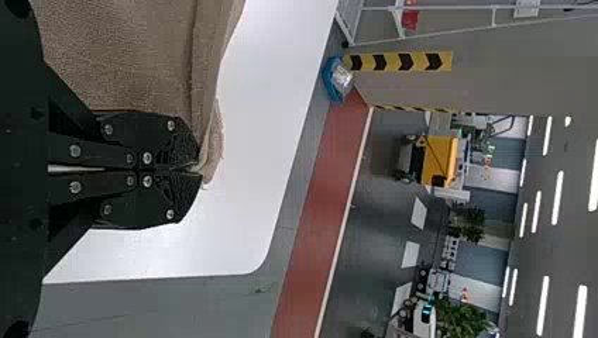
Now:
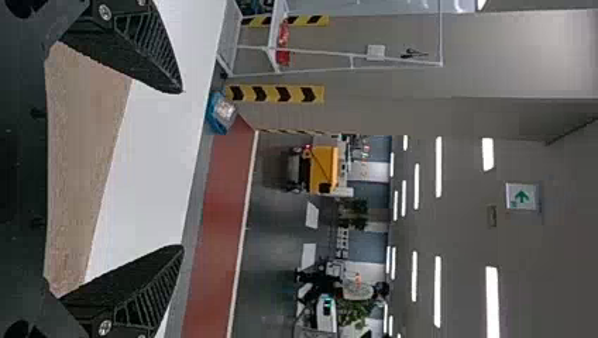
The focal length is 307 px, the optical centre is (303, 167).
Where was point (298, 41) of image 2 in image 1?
[427, 4]
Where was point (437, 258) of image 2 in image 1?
[582, 287]
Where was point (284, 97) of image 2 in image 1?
[405, 65]
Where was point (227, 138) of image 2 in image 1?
[341, 111]
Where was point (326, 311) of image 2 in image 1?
[424, 319]
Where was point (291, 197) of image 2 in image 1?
[399, 190]
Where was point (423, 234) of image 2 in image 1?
[562, 257]
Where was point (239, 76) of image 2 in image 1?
[360, 45]
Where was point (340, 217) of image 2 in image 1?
[450, 225]
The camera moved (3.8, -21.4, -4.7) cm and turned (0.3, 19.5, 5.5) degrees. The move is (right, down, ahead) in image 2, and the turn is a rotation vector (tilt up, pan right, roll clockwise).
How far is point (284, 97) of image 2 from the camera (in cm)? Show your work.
Same point in image 1: (405, 65)
Lens distortion: small
Corrected for the turn = (405, 65) rotated by (-0.3, -19.5, -5.5) degrees = (288, 67)
Disparity in y = 67 - 97 = -30 px
Pixels from centre = 67 - 167 = -100 px
Depth = (focal length · move down - pixels from centre · move ahead) / disparity = (307 · (-21.4) - (-100) · (-4.7)) / (-30) = (-6569.8 - 470) / (-30) = -7039.8 / (-30) = 234.7 cm
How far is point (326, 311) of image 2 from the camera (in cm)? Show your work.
Same point in image 1: (424, 319)
Lens distortion: small
Corrected for the turn = (424, 319) rotated by (-0.3, -19.5, -5.5) degrees = (327, 303)
Disparity in y = 303 - 311 = -8 px, too small to triangulate
Estimated depth ≈ 666.9 cm
